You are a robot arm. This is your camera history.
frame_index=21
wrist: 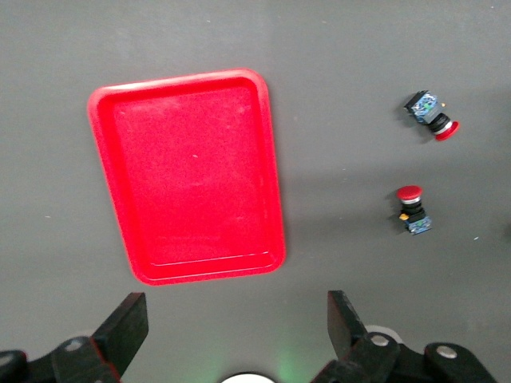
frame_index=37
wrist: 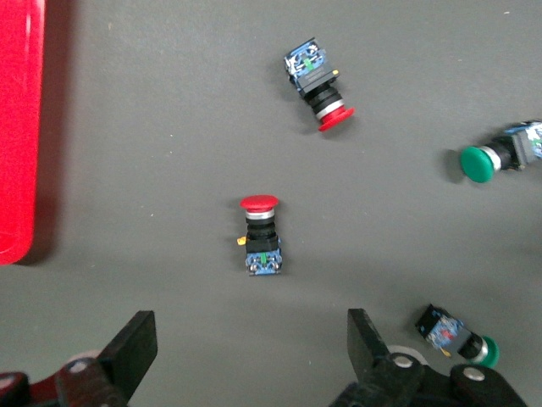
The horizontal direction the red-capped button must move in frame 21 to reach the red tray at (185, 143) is left.
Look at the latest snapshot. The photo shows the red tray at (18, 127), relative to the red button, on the left.
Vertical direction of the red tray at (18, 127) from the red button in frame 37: up
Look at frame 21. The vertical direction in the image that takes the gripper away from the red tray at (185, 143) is down.
